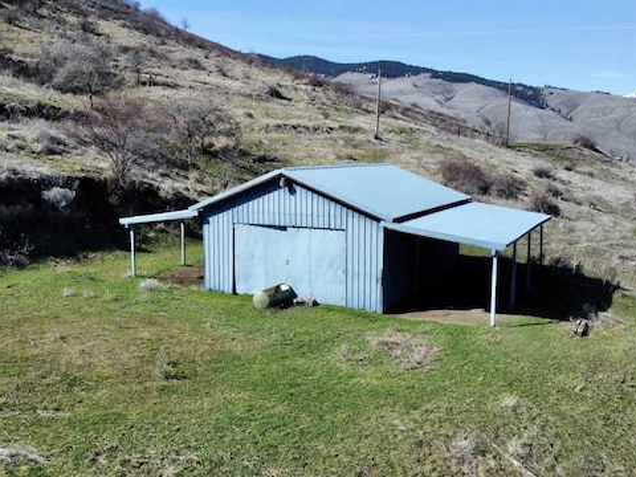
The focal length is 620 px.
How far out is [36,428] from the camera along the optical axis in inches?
371

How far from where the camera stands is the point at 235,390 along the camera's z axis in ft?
37.3

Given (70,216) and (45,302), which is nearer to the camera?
(45,302)

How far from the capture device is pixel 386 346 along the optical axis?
14.0 m

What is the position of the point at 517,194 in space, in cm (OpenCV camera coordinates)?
(1232, -275, 3897)

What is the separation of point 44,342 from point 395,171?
16917 mm

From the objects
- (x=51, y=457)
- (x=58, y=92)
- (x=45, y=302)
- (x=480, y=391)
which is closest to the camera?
(x=51, y=457)

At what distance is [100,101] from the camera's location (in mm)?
41493

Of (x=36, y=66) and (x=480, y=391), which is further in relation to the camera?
(x=36, y=66)

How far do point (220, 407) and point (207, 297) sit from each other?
26.6 feet

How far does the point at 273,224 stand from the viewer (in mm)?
18431

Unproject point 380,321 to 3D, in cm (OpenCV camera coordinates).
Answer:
(163, 215, 1622)

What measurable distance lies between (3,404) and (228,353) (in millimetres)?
4647

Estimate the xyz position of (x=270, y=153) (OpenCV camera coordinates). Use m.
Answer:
(-3.21, -5.81, 42.19)

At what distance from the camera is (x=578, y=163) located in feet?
188

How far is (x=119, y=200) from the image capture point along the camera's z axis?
27.3 metres

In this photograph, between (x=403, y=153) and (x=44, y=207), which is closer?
(x=44, y=207)

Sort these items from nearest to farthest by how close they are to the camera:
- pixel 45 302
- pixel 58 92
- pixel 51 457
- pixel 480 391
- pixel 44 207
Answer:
pixel 51 457 < pixel 480 391 < pixel 45 302 < pixel 44 207 < pixel 58 92

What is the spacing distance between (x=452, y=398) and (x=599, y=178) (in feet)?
150

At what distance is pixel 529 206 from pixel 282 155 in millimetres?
16179

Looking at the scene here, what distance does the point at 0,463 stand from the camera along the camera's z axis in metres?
8.33

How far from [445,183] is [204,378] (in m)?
29.1

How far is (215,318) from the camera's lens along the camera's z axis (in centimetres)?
1603
